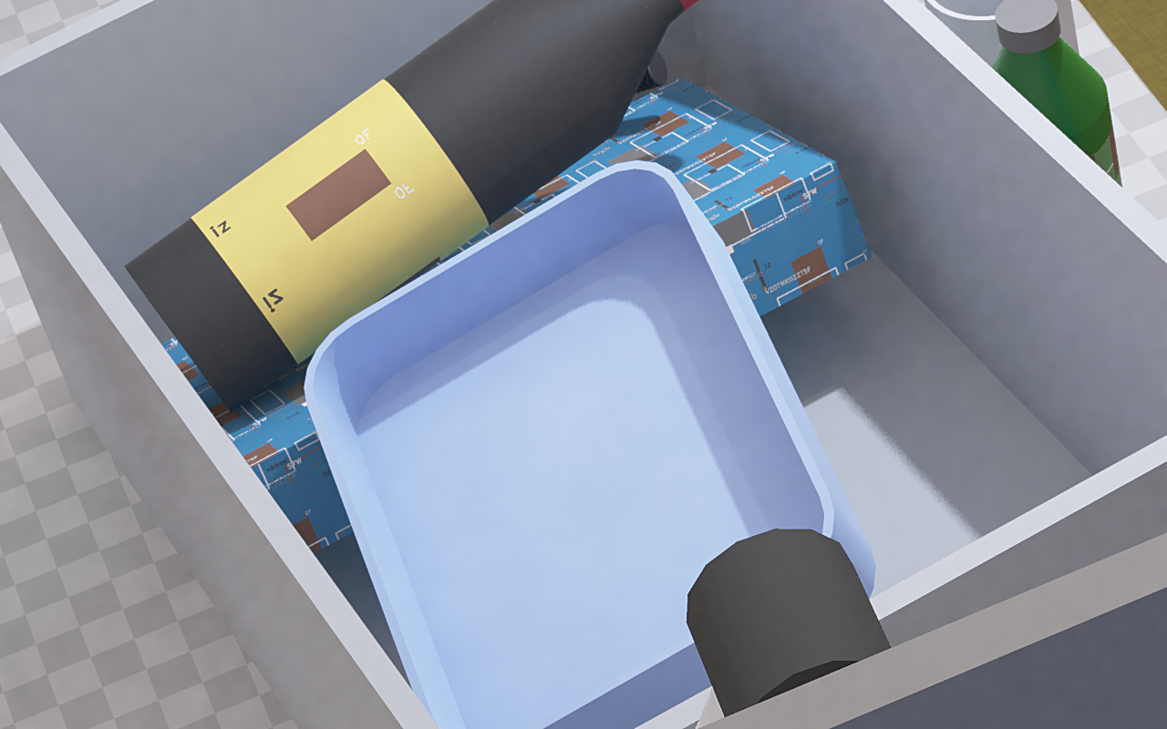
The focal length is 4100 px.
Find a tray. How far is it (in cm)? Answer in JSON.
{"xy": [566, 456], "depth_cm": 187.6}
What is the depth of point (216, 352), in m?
1.950
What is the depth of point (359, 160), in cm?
195.8
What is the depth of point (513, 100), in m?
1.961
